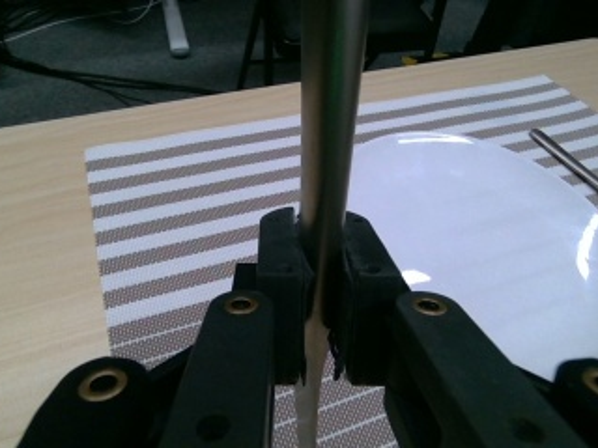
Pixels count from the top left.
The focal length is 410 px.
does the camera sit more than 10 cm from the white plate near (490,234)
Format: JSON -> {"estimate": true}
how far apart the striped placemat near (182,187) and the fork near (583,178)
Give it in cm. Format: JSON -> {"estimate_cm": 31}
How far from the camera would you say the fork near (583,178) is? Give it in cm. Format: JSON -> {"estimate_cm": 33}
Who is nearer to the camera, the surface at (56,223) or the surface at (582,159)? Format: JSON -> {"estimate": "surface at (56,223)"}
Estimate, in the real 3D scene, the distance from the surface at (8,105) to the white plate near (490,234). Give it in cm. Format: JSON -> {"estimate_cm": 156}
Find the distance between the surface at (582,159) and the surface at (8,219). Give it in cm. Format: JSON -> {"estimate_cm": 44}
